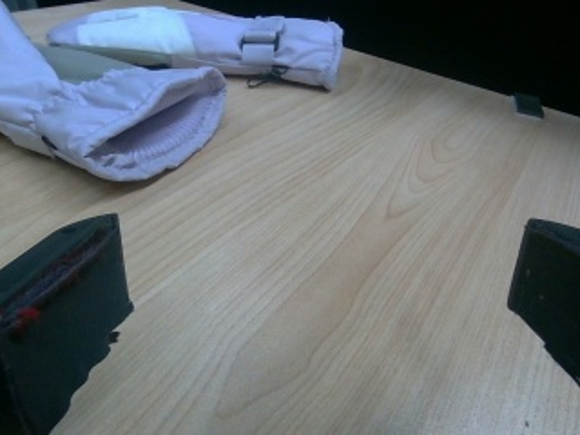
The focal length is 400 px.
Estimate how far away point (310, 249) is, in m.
0.183
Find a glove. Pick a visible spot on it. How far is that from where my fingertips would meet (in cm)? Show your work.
Where the fingertips would meet: pixel (314, 243), depth ≈ 11.4 cm
Glove: pixel (270, 46), depth ≈ 31.2 cm
Ahead = object depth - fingertip depth = 31.2 - 11.4 = 19.8 cm
Right of the fingertips ≈ -1.8 cm
Down from the fingertips ≈ -14.4 cm
Straight-line distance = √(ahead² + right² + down²) = √(19.8² + (-1.8)² + (-14.4)²) = 24.5 cm
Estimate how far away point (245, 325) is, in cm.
14.8
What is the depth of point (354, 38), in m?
0.445
